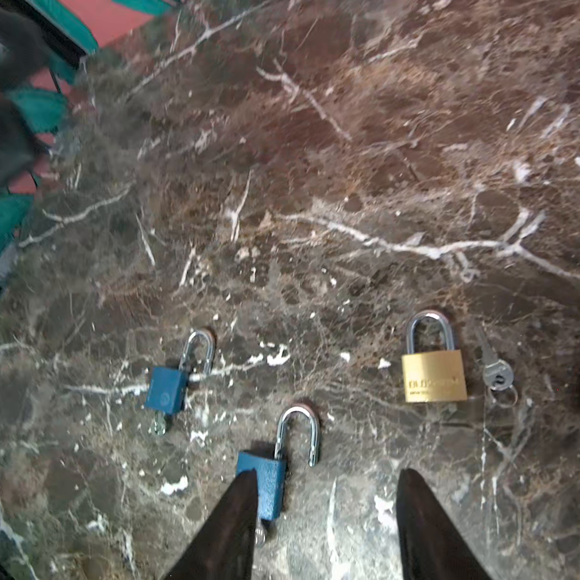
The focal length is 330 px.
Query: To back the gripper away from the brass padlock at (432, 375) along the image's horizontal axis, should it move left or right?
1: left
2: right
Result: 1
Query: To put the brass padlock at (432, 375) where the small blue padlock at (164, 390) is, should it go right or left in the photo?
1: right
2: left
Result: 2
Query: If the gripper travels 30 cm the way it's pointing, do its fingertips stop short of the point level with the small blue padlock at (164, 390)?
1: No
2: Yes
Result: 1
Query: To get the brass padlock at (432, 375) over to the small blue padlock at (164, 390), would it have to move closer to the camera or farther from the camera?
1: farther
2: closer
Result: 1
